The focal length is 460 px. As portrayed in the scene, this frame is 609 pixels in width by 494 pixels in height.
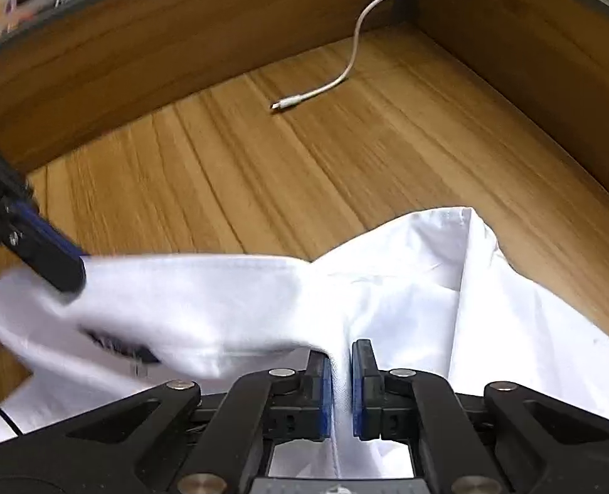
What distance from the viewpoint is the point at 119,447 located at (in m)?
0.06

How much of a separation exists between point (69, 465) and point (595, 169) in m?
0.37

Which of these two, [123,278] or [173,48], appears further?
[173,48]

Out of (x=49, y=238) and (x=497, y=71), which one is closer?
(x=49, y=238)

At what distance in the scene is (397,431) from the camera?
88 millimetres

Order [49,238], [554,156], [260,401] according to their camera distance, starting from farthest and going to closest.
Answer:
1. [554,156]
2. [49,238]
3. [260,401]

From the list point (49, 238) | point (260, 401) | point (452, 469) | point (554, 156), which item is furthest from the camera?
point (554, 156)

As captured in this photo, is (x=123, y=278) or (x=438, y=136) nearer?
(x=123, y=278)

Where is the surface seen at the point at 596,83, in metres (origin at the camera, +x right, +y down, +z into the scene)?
(0.202, -0.115, 0.260)

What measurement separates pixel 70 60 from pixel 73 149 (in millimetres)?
93

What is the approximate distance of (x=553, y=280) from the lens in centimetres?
26.7

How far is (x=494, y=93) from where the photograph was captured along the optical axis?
1.209 ft

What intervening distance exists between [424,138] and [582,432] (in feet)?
1.03

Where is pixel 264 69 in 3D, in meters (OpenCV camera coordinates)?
(-0.041, -0.175, 0.430)

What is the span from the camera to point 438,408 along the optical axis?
0.256 feet

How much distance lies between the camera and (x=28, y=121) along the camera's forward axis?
0.36 meters

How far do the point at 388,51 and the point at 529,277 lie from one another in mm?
271

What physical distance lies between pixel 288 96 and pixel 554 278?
271 millimetres

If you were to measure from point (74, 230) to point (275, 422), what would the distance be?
323 millimetres

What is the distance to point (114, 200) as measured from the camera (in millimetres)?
360

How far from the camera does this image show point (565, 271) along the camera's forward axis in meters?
0.27

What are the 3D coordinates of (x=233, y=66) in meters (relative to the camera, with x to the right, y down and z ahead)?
(-0.071, -0.175, 0.422)

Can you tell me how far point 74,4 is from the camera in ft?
1.01
